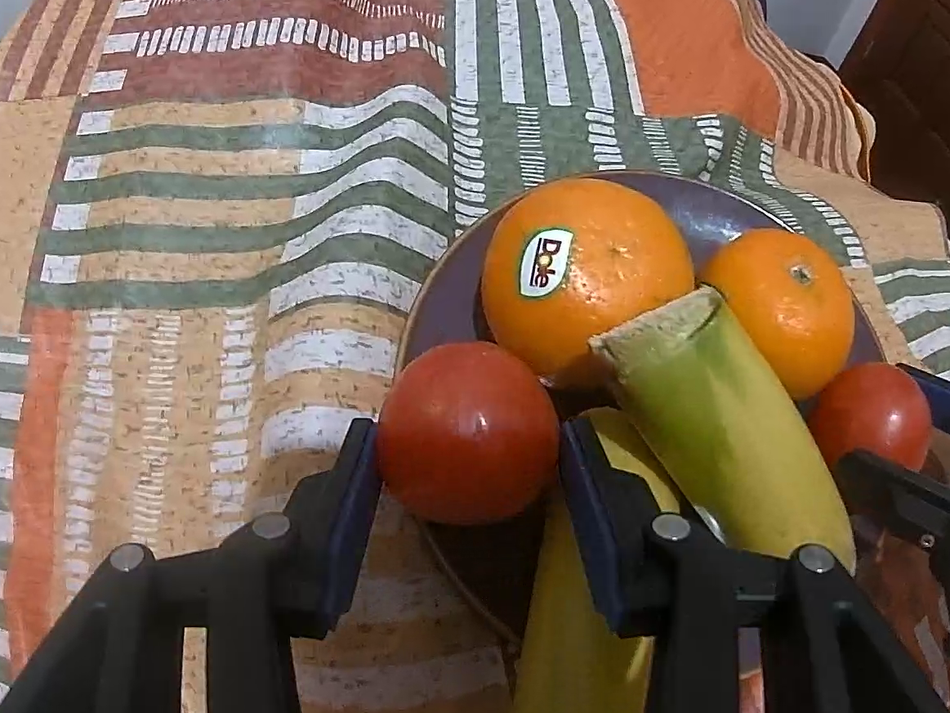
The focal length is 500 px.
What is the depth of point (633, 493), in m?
0.085
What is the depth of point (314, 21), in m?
0.211
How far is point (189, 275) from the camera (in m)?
0.172
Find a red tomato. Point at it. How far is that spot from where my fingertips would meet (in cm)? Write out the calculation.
Where the fingertips would meet: pixel (473, 434), depth ≈ 13.1 cm
Red tomato: pixel (469, 434), depth ≈ 10.3 cm
Ahead = object depth − fingertip depth = 10.3 − 13.1 = -2.8 cm
Right of the fingertips ≈ -0.1 cm
Down from the fingertips ≈ -0.7 cm
Total distance = √(ahead² + right² + down²) = √((-2.8)² + (-0.1)² + (-0.7)²) = 2.9 cm
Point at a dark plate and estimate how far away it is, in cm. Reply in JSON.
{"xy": [726, 205], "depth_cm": 19.3}
